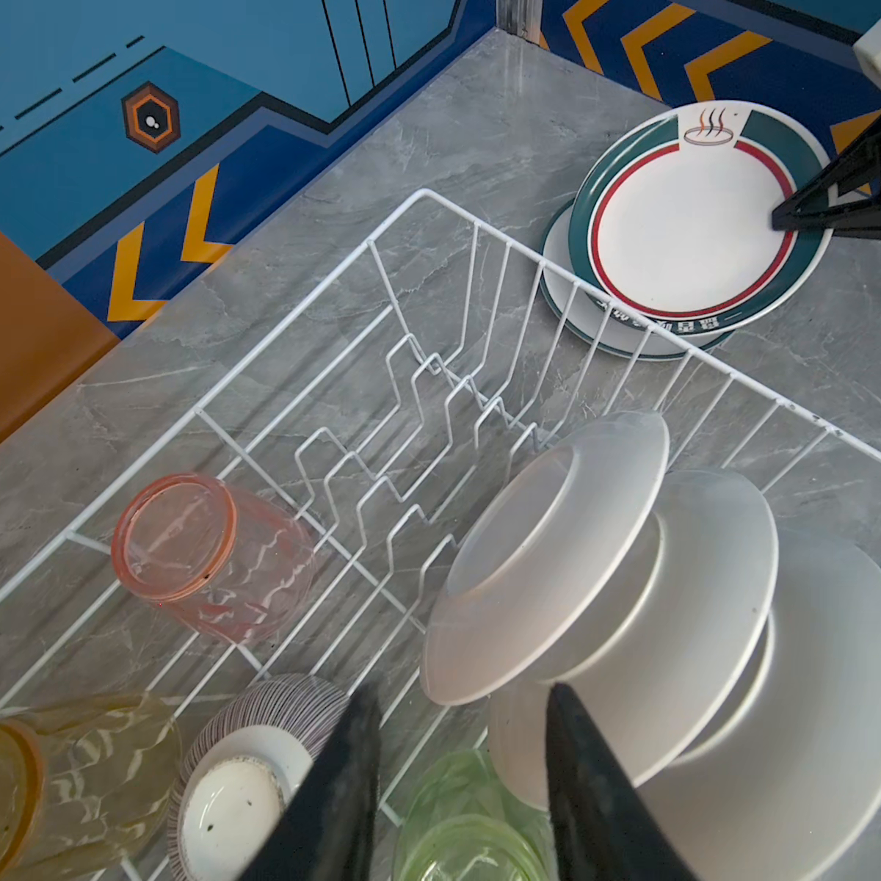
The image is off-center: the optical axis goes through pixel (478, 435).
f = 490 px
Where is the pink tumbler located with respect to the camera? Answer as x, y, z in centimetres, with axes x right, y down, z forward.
(-12.4, 5.7, 24.6)

